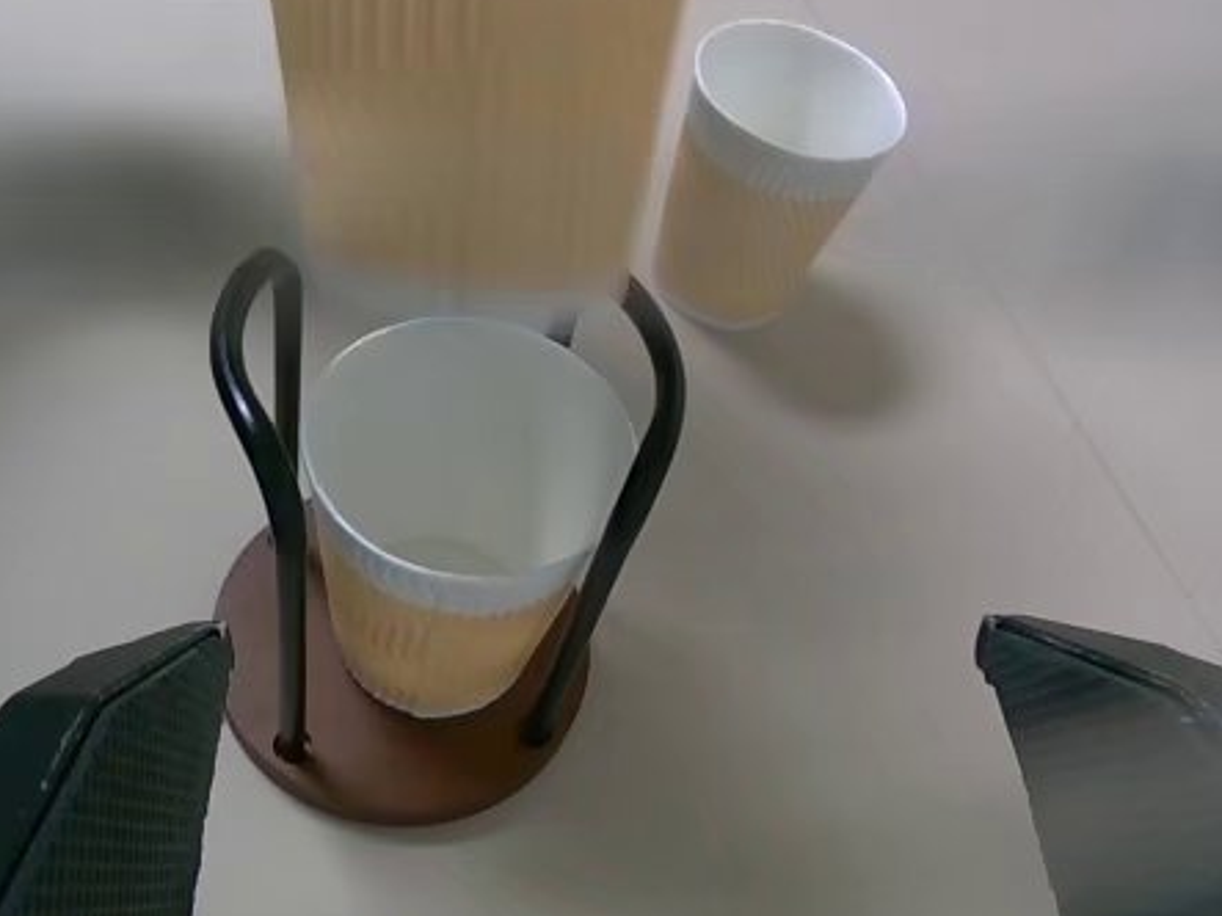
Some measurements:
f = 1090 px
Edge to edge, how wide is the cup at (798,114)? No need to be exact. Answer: 6 centimetres.
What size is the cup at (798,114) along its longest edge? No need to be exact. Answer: 10 centimetres.
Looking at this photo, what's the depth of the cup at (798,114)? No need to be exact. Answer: 38 centimetres.
